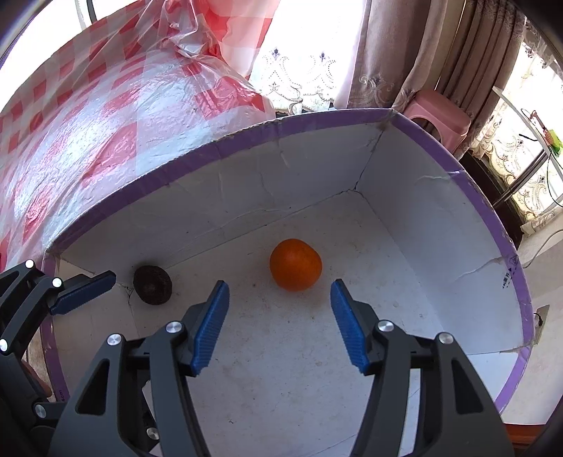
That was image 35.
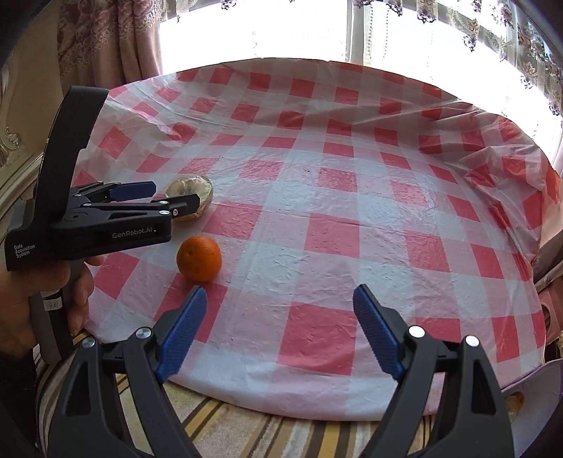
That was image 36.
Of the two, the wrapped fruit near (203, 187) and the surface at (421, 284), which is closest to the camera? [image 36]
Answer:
The surface at (421, 284) is closest.
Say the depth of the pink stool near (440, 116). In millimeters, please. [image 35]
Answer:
That's 605 millimetres.
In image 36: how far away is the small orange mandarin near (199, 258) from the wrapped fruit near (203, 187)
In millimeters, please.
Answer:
I get 101 millimetres.
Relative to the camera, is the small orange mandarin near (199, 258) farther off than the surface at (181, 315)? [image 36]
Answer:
yes
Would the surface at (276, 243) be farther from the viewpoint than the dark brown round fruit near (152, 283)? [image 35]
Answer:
yes
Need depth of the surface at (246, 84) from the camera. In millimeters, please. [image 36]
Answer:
The depth is 474 millimetres.
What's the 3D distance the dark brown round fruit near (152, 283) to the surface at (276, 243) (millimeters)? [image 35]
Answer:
Close to 128 millimetres.
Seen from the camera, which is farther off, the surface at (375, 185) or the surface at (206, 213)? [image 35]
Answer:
The more distant is the surface at (375, 185).
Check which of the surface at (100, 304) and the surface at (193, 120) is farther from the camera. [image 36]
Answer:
That's the surface at (193, 120).
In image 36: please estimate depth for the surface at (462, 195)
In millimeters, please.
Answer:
Estimated at 288 millimetres.
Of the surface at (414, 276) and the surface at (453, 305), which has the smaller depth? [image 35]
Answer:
Closer: the surface at (453, 305)
